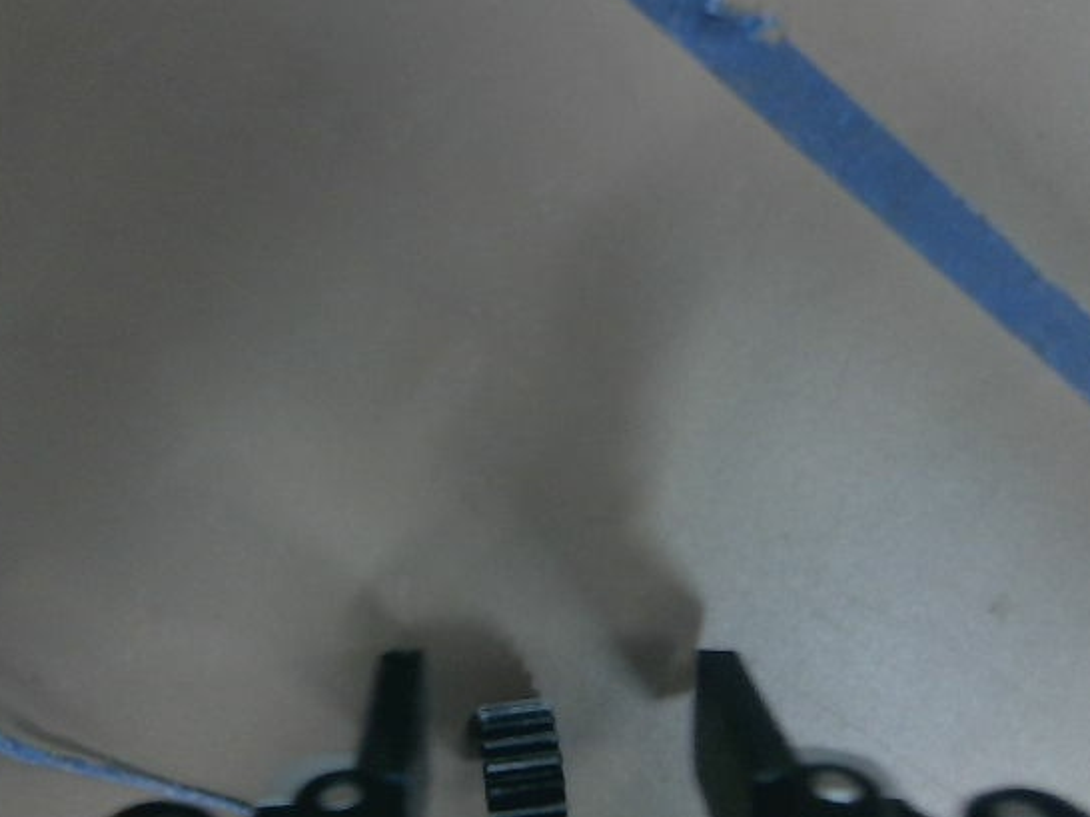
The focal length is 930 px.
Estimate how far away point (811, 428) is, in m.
0.148
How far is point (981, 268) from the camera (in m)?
0.142
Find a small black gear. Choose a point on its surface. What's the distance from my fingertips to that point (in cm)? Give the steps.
Where the fingertips would meet: pixel (558, 703), depth ≈ 16.0 cm
Small black gear: pixel (518, 742), depth ≈ 15.0 cm
Forward = object depth - fingertip depth = 15.0 - 16.0 = -1.0 cm
Right of the fingertips ≈ -0.7 cm
Down from the fingertips ≈ 0.3 cm
Total distance = sqrt(forward^2 + right^2 + down^2) = sqrt((-1.0)^2 + (-0.7)^2 + 0.3^2) = 1.3 cm
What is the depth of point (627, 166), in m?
0.134
